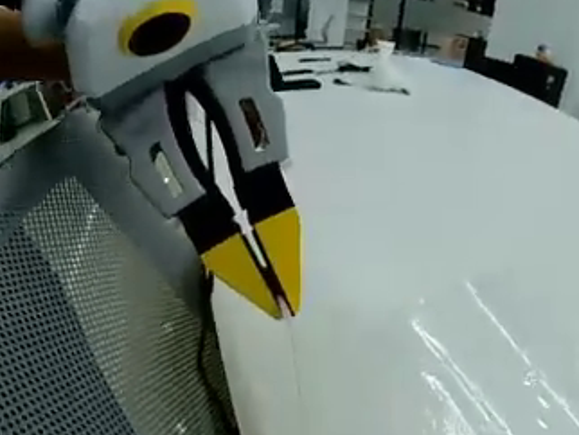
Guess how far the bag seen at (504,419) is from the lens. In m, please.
It's about 0.177 m away.
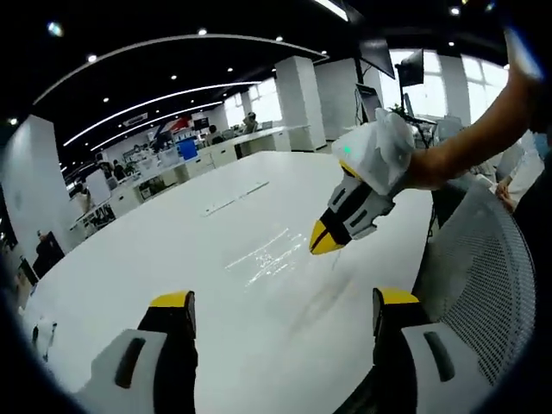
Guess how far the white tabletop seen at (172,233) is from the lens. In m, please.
It's about 0.496 m away.
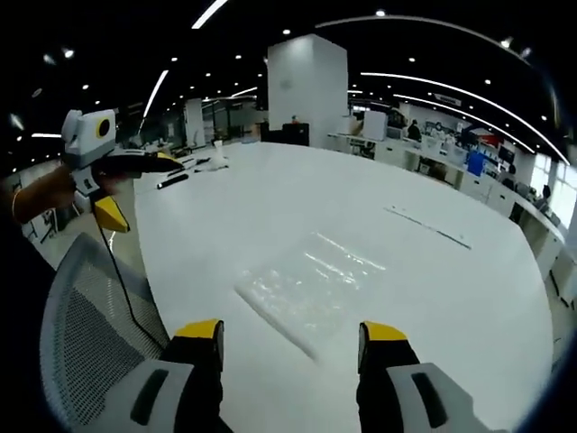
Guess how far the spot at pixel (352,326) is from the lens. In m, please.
It's about 0.224 m away.
